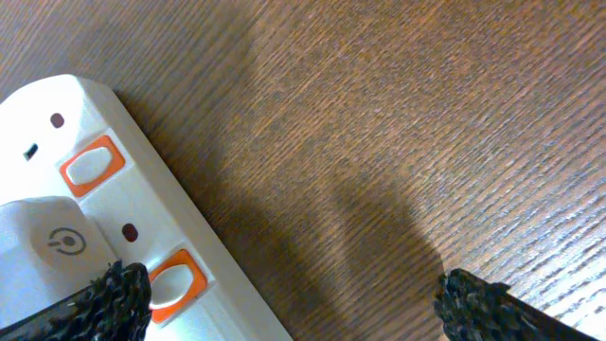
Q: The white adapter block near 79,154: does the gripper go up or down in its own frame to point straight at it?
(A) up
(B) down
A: (A) up
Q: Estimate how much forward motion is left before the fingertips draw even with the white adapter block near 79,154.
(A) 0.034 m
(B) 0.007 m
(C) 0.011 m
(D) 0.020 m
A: (A) 0.034 m
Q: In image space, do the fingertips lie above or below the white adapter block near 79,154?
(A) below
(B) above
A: (A) below
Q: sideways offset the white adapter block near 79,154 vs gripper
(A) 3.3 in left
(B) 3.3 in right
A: (A) 3.3 in left
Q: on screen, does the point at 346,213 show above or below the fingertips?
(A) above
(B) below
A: (A) above
